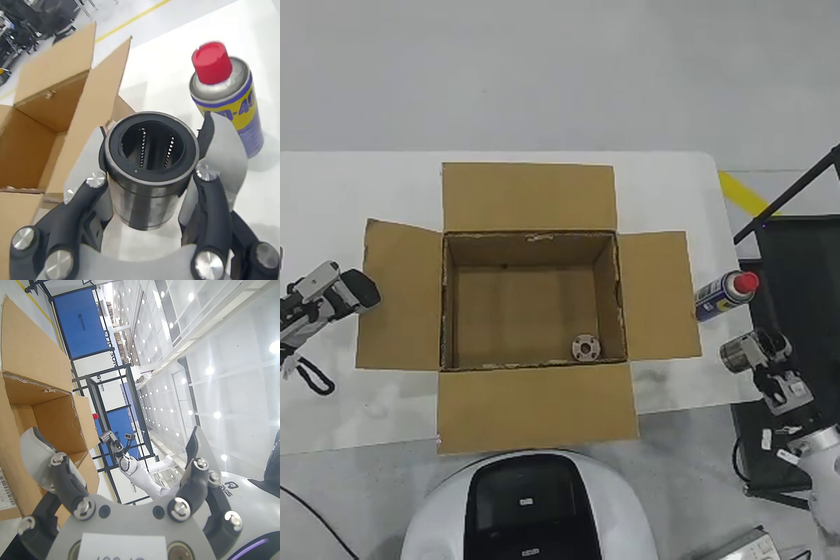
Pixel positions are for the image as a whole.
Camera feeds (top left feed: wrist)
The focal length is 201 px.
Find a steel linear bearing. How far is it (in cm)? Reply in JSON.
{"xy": [150, 184], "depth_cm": 9.2}
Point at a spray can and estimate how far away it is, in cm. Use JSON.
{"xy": [226, 99], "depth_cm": 19.6}
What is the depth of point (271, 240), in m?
0.242
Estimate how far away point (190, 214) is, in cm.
9.1
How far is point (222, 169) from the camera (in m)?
0.092
